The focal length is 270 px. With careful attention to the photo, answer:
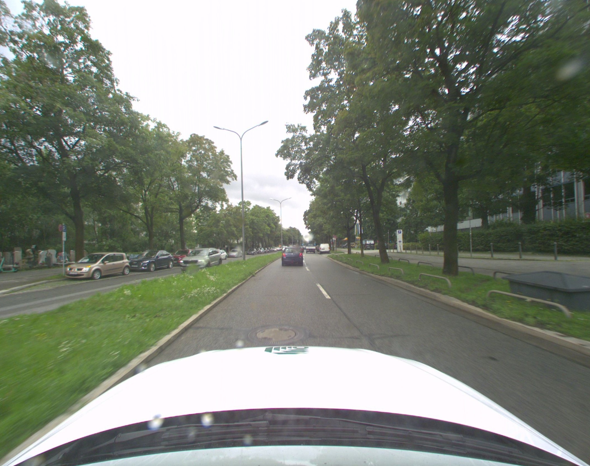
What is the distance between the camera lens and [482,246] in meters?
25.5

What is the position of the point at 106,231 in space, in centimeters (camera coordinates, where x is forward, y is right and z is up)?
(3630, -2629, 19)

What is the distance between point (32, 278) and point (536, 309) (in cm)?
2188

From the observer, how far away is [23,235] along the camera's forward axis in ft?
101

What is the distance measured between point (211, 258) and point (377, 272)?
1120 centimetres

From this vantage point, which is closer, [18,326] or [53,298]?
[18,326]

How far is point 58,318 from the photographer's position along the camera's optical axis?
4.81 meters

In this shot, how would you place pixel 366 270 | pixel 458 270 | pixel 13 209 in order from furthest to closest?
pixel 13 209, pixel 366 270, pixel 458 270

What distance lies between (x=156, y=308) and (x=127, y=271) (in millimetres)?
14465

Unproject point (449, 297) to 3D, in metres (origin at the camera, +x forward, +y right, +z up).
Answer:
(7.21, 4.03, -1.69)

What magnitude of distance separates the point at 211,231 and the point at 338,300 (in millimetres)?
39988

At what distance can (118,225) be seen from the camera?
1440 inches

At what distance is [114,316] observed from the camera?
517cm

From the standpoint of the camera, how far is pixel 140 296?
653 centimetres

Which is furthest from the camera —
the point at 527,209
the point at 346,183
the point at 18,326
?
the point at 527,209

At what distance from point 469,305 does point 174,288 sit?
7834 mm

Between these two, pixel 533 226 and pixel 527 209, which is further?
pixel 527 209

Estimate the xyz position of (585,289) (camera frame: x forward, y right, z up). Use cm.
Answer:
(506, 521, -101)

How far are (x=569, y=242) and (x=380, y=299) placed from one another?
17.2 meters

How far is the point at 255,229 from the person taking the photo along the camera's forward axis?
6293 cm

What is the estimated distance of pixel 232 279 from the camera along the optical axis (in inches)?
392

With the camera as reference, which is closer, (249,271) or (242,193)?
(249,271)

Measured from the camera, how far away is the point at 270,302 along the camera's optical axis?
7.05 meters
